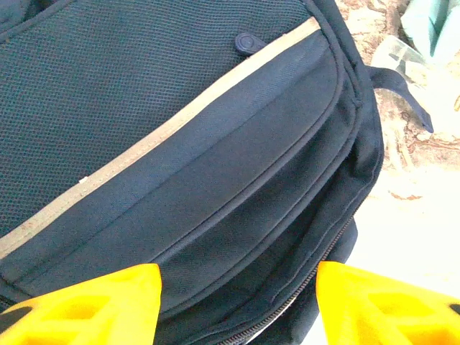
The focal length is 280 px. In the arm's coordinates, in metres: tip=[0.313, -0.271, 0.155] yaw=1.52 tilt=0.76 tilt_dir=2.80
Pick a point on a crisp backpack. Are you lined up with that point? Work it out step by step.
Crisp backpack: at (180, 144)
Going straight down, the gripper lands at: (201, 264)
Gap right in the image ≈ -0.016 m
Gap up in the image ≈ 0.064 m
Image right, in the arm's axes = (cos(yaw), sin(yaw)) = (cos(1.52), sin(1.52)) = (0.051, 0.999)
Image up, in the arm's axes = (-sin(yaw), cos(yaw)) = (-0.999, 0.051)
Move = gap right × image right + gap up × image up = -0.016 × (0.051, 0.999) + 0.064 × (-0.999, 0.051) = (-0.065, -0.013) m
New position = tip + move = (0.313, -0.271) + (-0.065, -0.013) = (0.248, -0.284) m
Distance to move = √((-0.065)² + (-0.013)²) = 0.066 m
Lined up (within 0.02 m)? 0.066 ≥ 0.02, so no
